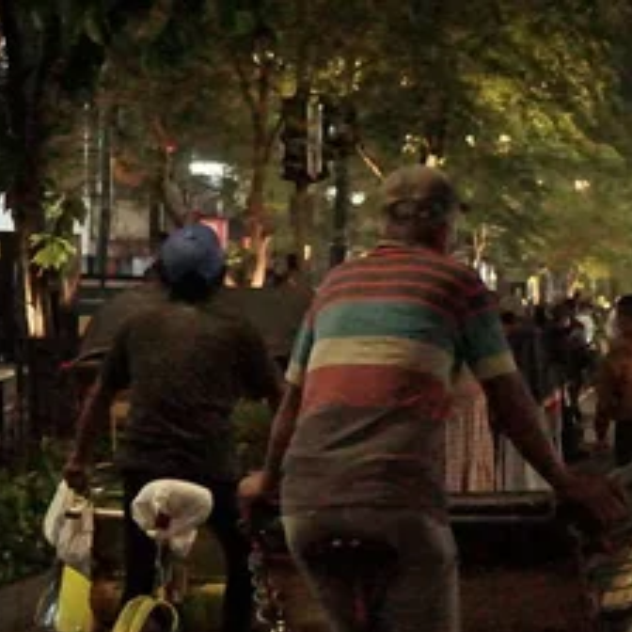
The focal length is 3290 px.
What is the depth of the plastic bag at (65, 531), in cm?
1011.7
